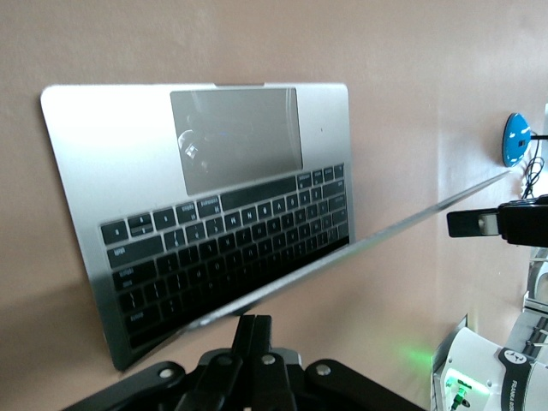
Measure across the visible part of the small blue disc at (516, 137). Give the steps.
Actual span ≈ 13.3 cm
Endpoints: (513, 166), (520, 113)
Span in the image = √((520 - 513)² + (166 - 113)²) = 53 px
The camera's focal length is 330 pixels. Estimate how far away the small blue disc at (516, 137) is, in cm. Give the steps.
Depth = focal length × actual span / span in the image = 330 × 13.3 / 53 = 82.8 cm
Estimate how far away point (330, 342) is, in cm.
44.1
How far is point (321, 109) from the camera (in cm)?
36.8
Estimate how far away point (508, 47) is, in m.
0.740
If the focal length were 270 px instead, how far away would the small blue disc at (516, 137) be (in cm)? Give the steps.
Depth = focal length × actual span / span in the image = 270 × 13.3 / 53 = 67.8 cm
